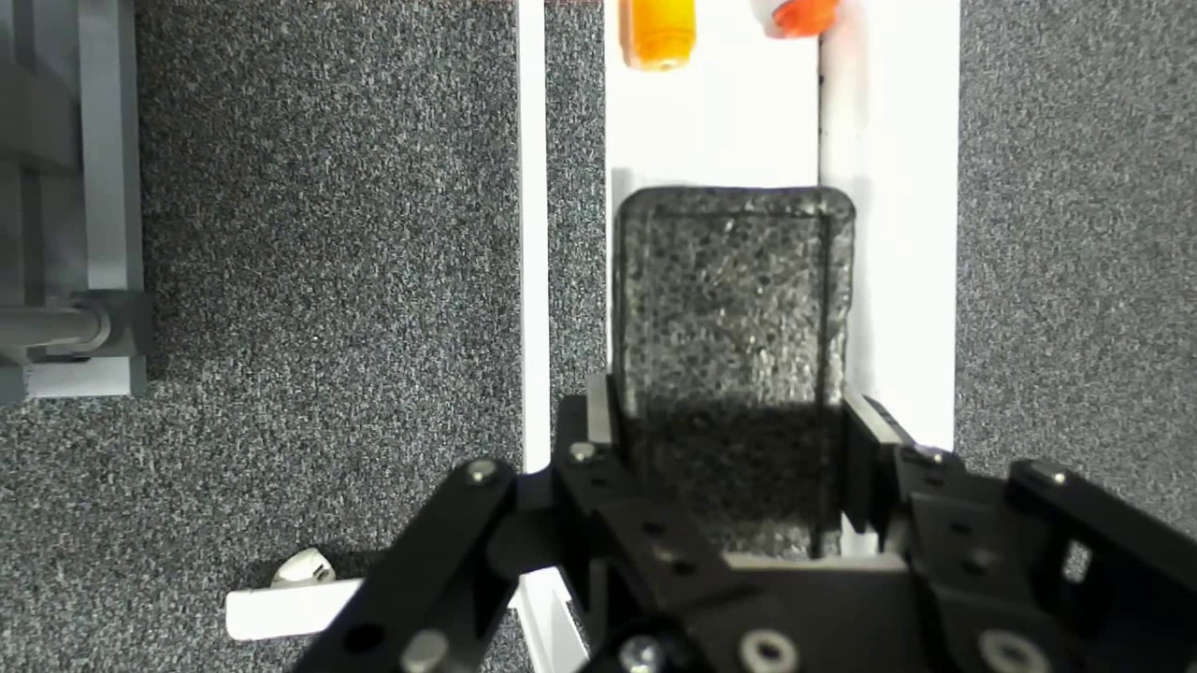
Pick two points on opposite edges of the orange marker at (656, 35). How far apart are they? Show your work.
Physical size ~ 1.8 cm
Endpoints: (625, 35), (695, 35)
Size in the image = 695 - 625 = 70 px
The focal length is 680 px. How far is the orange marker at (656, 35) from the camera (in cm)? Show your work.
Depth = focal length * physical size / size in the image = 680 * 1.8 / 70 = 17.5 cm
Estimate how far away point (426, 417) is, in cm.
86.5
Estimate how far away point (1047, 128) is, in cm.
107.5
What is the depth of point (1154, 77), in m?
1.114
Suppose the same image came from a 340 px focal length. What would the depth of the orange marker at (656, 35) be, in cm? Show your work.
Depth = focal length * physical size / size in the image = 340 * 1.8 / 70 = 8.7 cm
